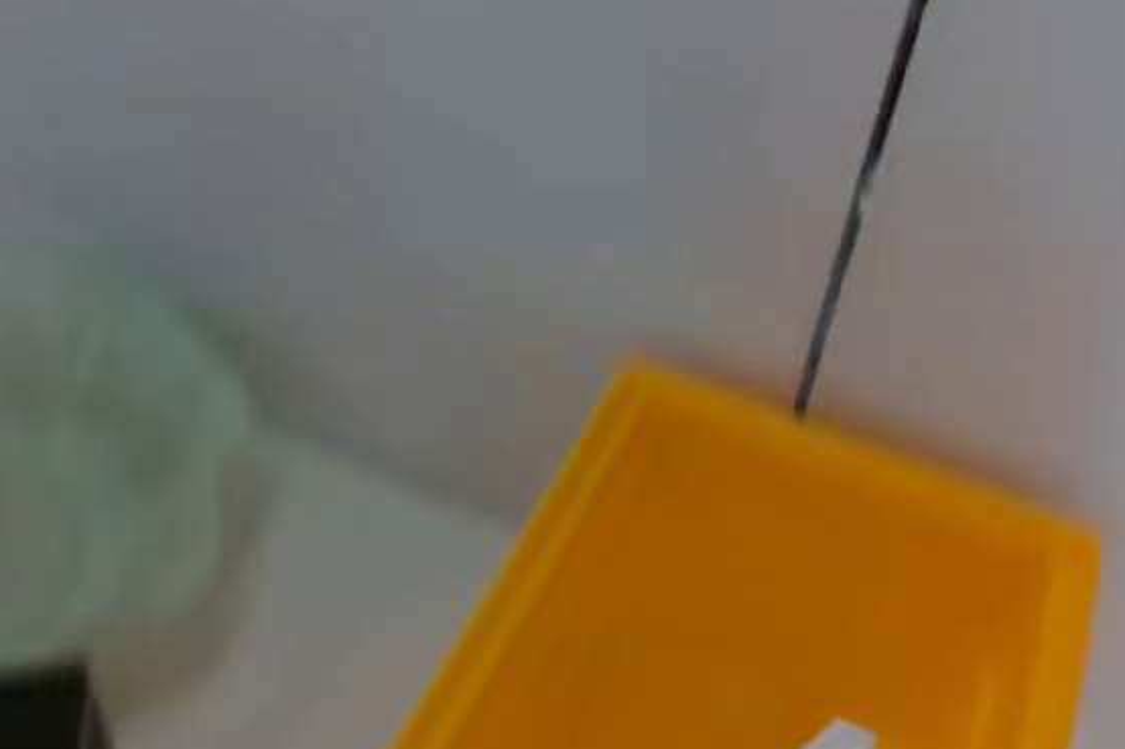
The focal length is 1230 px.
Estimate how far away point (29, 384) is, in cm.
48.8
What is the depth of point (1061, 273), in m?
0.315
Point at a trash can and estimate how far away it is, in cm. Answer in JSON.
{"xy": [719, 626], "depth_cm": 42.4}
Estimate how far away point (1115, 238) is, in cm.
30.3
